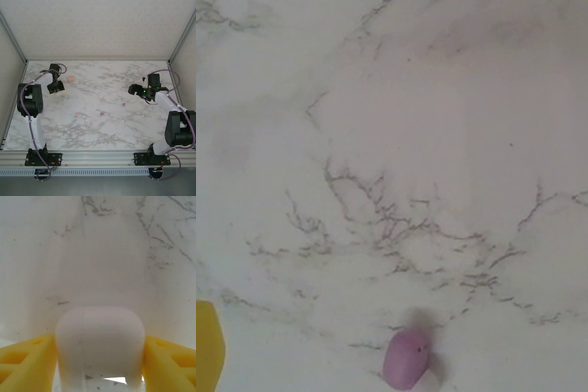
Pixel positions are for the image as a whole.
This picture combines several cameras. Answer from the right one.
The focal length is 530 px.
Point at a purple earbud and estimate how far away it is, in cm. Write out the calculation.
Pixel: (408, 357)
Edge pixels: (389, 385), (422, 334)
Size in the image = sqrt((422 - 389)**2 + (385 - 334)**2) = 61 px
Real size ~ 2.2 cm
Depth = focal length * real size / size in the image = 530 * 2.2 / 61 = 19.1 cm
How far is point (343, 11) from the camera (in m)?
0.224
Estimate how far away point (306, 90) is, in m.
0.230
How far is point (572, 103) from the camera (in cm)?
18.1
